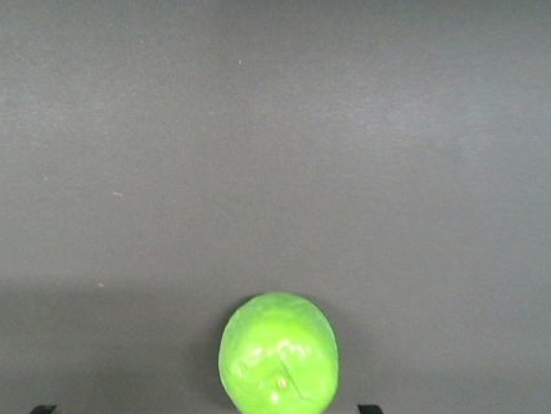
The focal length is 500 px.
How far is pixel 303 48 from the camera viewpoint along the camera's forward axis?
0.323 metres

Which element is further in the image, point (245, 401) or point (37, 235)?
point (37, 235)

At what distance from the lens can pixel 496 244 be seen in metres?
0.336

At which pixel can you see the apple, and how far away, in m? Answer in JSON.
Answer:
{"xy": [279, 360], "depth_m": 0.255}

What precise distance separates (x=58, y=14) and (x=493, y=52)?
275mm

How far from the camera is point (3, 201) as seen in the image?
0.314 metres

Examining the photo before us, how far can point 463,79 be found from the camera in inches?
13.00

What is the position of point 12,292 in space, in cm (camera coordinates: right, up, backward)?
(-17.7, -5.7, -31.6)

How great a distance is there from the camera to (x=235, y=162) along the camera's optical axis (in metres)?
0.323

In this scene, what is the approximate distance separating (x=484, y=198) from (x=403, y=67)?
0.324 ft

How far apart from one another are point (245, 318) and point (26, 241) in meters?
0.159

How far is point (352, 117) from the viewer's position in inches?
12.87

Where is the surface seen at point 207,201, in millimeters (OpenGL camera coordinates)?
(-45, 3, -323)

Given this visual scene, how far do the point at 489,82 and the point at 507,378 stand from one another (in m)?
0.194

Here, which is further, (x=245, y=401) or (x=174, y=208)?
(x=174, y=208)

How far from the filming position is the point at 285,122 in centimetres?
32.4

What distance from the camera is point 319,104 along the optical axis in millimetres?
325

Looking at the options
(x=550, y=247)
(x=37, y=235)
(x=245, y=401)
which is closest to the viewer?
(x=245, y=401)
